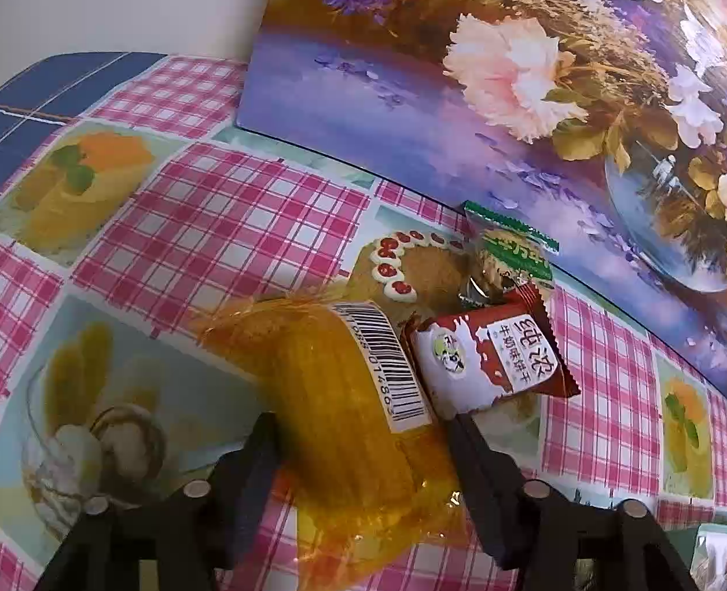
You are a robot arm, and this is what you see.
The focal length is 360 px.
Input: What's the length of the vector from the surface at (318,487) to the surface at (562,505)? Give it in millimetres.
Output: Just about 65 millimeters.
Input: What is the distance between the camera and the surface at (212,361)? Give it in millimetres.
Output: I'd say 132 millimeters.
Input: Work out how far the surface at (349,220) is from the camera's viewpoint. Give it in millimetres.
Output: Approximately 191 millimeters.
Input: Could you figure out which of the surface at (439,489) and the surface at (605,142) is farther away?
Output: The surface at (605,142).
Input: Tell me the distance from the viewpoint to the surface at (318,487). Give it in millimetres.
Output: 88 millimeters.
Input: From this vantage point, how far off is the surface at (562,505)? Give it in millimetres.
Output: The camera is 61 millimeters from the surface at (562,505).
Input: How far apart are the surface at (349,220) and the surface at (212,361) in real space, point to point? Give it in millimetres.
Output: My estimate is 104 millimeters.
